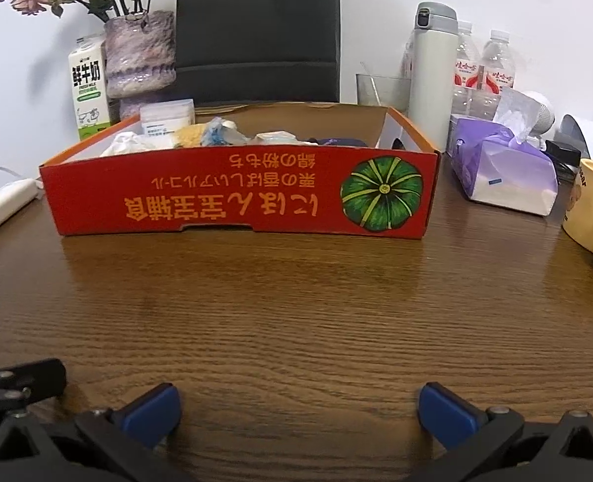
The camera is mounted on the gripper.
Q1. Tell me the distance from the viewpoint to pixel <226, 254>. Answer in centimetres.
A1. Looks like 25.8 centimetres.

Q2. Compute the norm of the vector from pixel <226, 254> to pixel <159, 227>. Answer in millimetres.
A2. That's roughly 71 millimetres.

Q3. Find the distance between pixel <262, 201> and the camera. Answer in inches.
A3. It's 10.6 inches away.

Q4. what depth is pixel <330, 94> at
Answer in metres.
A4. Pixel <330, 94> sits about 0.515 metres away.

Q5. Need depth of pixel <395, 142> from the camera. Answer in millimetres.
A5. About 378 millimetres from the camera.

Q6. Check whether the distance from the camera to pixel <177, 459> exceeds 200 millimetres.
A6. no

